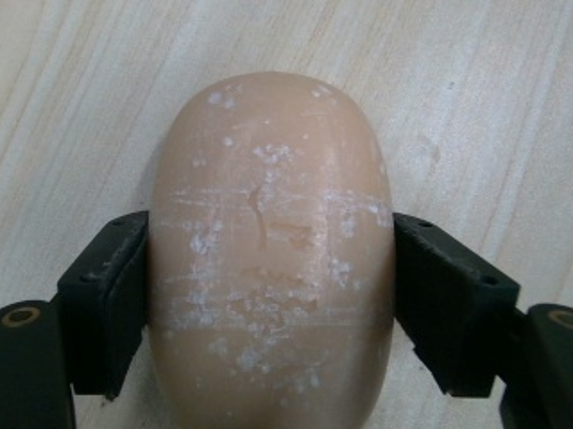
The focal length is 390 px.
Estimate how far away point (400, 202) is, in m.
0.110
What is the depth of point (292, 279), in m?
0.071
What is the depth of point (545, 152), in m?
0.111
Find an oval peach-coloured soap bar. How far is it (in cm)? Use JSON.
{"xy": [271, 231], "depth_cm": 7.3}
